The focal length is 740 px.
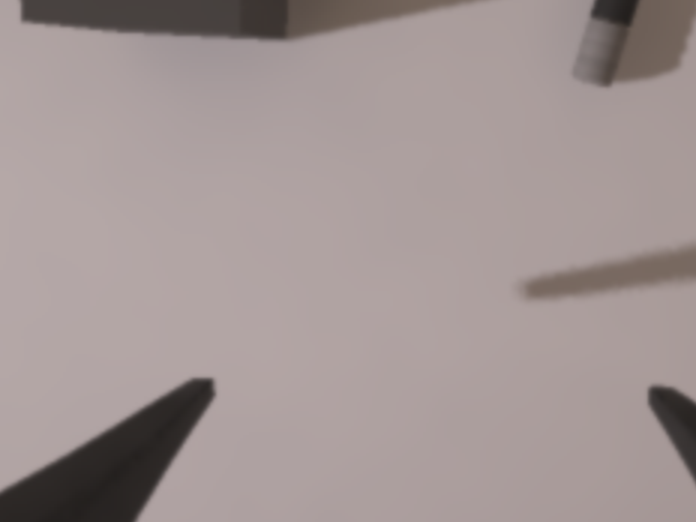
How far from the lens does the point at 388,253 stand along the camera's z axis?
0.581ft

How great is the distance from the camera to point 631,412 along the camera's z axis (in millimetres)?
179

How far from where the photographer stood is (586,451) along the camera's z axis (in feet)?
0.60

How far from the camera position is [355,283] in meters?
0.18

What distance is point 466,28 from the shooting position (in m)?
0.16
